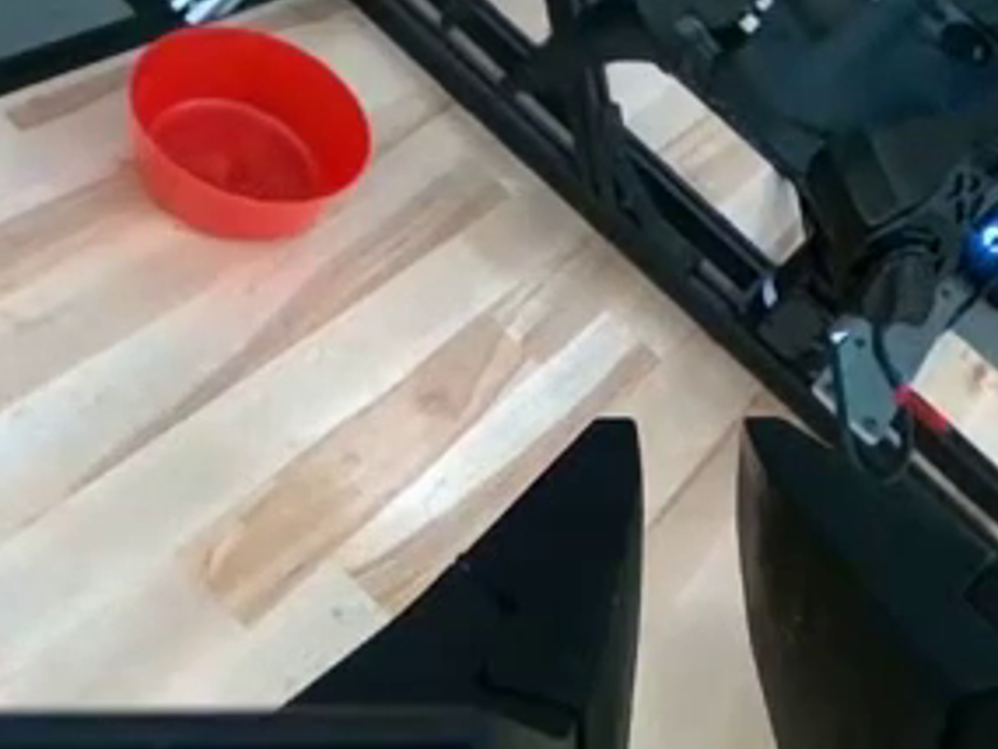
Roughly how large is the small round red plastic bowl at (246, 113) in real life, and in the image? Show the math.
Actual size ~ 11.6 cm
Edges: (134, 133), (369, 133)
Size in pixels = 369 - 134 = 235 px
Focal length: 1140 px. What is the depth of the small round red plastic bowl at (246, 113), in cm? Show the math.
Distance from the camera = focal length * actual size / size in pixels = 1140 * 11.6 / 235 = 56.3 cm
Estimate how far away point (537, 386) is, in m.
0.607
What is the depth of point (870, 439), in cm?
67.7
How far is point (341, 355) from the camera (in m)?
0.558
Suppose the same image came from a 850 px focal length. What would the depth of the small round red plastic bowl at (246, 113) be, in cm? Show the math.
Distance from the camera = focal length * actual size / size in pixels = 850 * 11.6 / 235 = 42.0 cm
